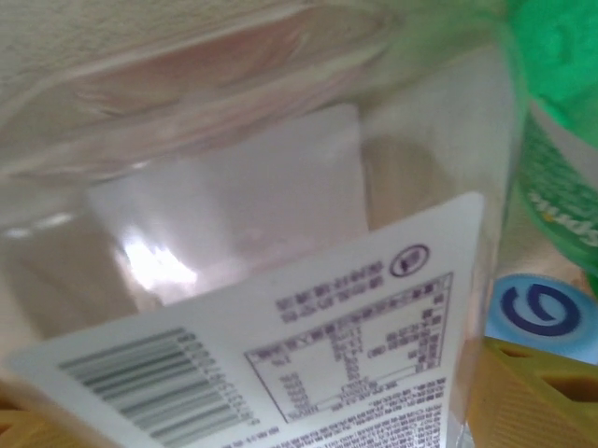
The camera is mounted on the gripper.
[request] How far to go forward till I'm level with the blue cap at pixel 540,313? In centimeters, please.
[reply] 1.1
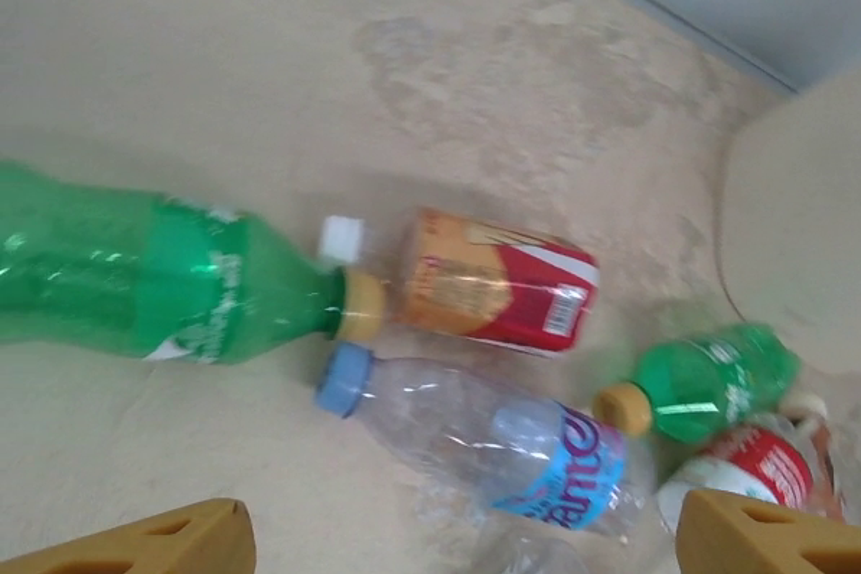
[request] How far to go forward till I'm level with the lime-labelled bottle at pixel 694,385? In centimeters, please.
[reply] 20.2
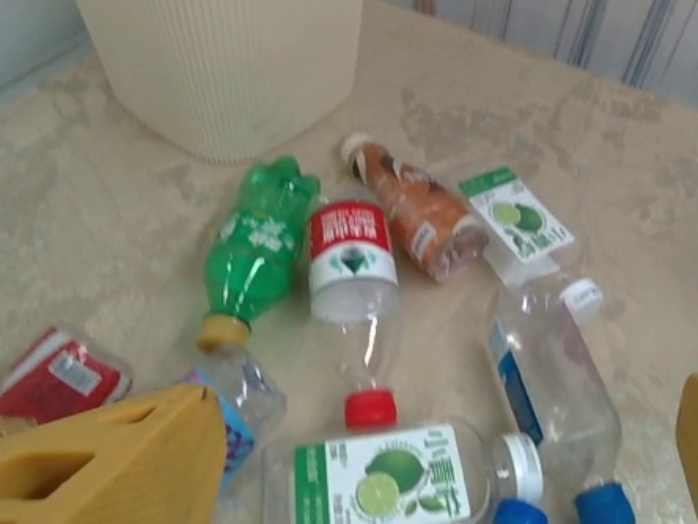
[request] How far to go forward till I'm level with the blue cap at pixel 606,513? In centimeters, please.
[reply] 15.7
